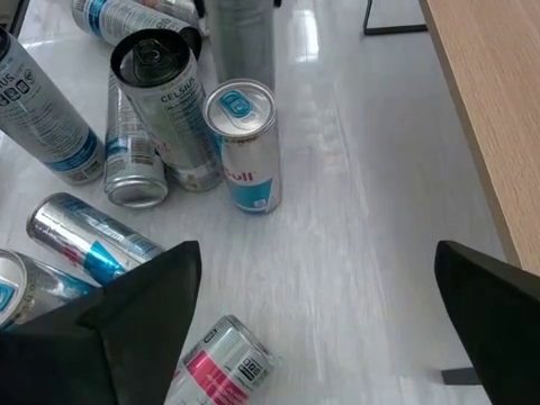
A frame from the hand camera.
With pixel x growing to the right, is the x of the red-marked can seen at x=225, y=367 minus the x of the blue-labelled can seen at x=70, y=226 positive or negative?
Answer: positive
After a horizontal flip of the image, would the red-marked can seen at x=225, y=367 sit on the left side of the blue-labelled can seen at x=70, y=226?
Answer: yes
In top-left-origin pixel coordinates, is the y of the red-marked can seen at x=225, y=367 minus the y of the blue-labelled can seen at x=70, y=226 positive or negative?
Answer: positive
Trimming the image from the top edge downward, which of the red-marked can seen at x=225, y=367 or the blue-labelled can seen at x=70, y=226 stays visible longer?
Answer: the red-marked can
